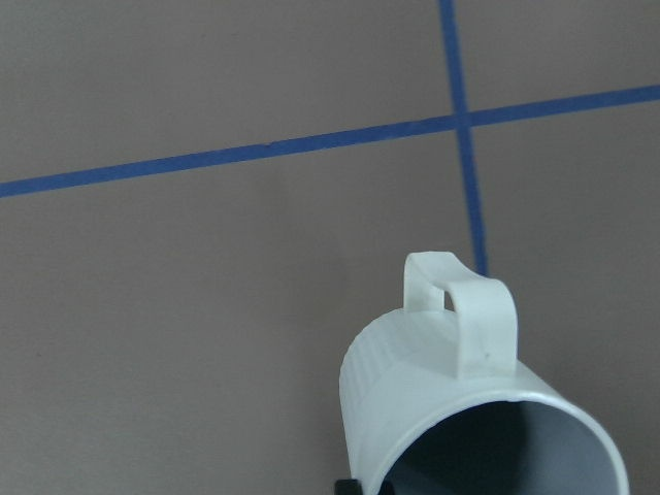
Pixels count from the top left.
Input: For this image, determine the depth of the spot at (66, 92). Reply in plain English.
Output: That's 32.8 centimeters.
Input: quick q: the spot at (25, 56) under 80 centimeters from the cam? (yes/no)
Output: Yes.
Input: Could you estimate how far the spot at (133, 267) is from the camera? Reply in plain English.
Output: Estimated at 33.5 centimeters.
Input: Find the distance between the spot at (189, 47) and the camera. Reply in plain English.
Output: Somewhere near 32.3 centimeters.
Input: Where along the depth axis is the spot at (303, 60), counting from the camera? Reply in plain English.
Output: 32.1 centimeters from the camera.
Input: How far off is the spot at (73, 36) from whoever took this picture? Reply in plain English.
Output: Close to 32.5 centimeters.
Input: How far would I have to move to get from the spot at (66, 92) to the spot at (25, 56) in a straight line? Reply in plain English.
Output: My estimate is 3.8 centimeters.
